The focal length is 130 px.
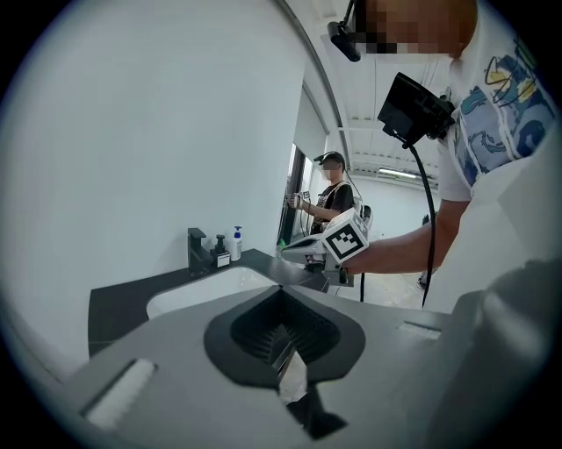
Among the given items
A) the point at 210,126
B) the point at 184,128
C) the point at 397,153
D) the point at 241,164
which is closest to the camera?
the point at 184,128

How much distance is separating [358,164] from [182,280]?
14.033ft

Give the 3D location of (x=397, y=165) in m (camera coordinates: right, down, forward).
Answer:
(2.794, -1.405, 2.447)

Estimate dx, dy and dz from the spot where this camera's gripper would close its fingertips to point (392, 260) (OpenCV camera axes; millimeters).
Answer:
(210, 19, 100)

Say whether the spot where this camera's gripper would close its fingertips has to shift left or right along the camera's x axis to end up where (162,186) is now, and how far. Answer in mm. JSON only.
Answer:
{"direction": "left", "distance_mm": 404}

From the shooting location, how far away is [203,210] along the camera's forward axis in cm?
50.2

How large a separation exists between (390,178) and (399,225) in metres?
1.379

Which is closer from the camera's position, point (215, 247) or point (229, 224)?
point (215, 247)

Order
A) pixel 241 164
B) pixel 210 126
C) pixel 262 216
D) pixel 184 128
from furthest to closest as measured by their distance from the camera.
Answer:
pixel 262 216 > pixel 241 164 > pixel 210 126 > pixel 184 128

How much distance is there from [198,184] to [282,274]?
522 mm

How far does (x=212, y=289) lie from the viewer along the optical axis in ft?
1.500

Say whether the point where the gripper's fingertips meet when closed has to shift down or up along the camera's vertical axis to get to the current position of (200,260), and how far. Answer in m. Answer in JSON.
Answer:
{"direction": "down", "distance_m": 0.061}

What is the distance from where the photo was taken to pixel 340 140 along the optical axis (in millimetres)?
2207

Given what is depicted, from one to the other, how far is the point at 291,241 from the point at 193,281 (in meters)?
1.450

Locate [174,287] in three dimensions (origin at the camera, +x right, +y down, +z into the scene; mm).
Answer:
(-371, 222, 359)

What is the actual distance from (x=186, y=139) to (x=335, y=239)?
1.838 ft

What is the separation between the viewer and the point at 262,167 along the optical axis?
2.374 feet

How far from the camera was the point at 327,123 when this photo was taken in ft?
5.650

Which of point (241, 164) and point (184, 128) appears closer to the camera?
point (184, 128)

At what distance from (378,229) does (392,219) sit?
486 mm

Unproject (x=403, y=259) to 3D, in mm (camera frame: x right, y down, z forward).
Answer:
(235, 69, 198)

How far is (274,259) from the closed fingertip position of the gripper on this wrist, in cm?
62.0

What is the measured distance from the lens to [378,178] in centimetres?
328.2

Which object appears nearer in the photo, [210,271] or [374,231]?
[210,271]

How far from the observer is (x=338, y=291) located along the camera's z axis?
1.544 meters

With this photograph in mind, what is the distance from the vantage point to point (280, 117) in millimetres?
721

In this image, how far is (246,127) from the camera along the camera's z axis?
553 mm
